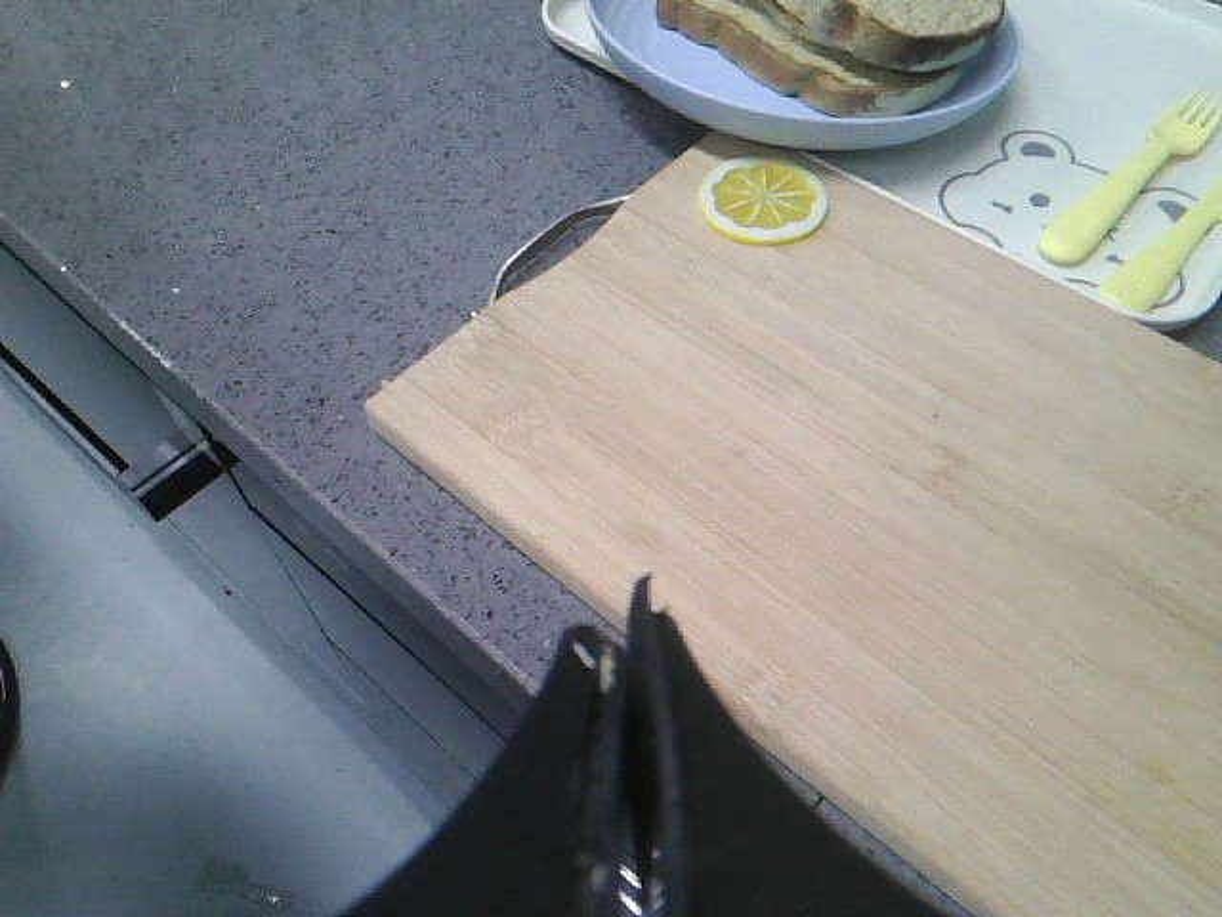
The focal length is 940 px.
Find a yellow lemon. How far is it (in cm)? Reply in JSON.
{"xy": [766, 201], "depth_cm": 42.7}
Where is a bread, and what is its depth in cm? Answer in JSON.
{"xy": [888, 33], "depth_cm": 42.8}
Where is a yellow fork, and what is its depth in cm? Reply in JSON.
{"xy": [1072, 237], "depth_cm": 42.8}
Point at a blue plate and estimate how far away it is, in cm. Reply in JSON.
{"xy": [711, 104], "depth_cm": 42.8}
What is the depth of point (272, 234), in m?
0.442
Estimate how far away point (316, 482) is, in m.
0.362
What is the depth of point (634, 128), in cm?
49.0
